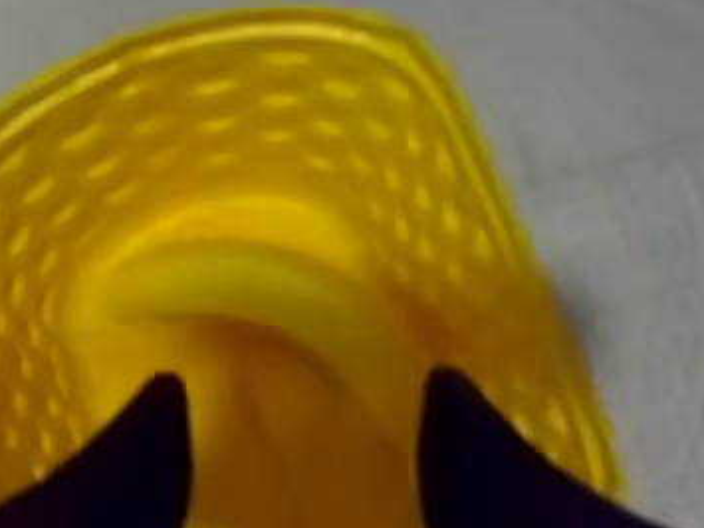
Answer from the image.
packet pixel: packet not visible
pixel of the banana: (242, 286)
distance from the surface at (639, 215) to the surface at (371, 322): 133 millimetres
